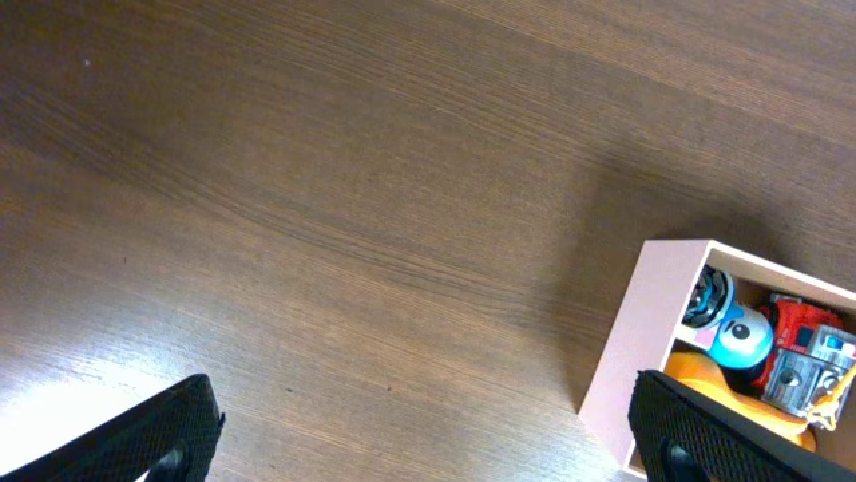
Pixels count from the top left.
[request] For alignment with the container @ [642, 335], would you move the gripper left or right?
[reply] right
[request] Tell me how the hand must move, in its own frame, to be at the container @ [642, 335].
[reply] Right: 7.1 in, down: 6.3 in, forward: 8.8 in
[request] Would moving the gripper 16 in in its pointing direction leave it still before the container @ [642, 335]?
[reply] Nope
